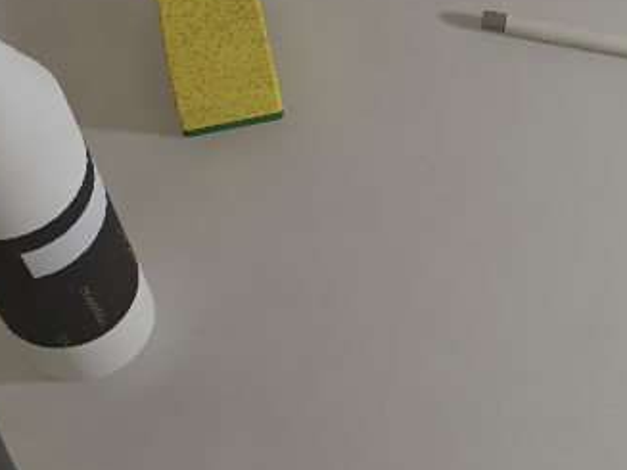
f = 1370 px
Let me check the distance from the sponge located at (217, 52) to the marker located at (599, 41). (in cm)
22.6
How much farther off is pixel (163, 33) than the bottle located at (0, 165) in cm?
23.9
Where along the depth axis is the sponge located at (217, 52), counting from the camera in cm?
81.4
If you measured from the camera, would pixel (33, 296) or pixel (18, 33) be closer?
pixel (33, 296)
Measure the straight-line distance from the bottle located at (0, 165) to pixel (459, 423). (in cm)
27.4
What distance separates pixel (466, 37) from pixel (85, 311) in cm?
30.1
So which is further, pixel (466, 37) or pixel (85, 311)?
pixel (466, 37)
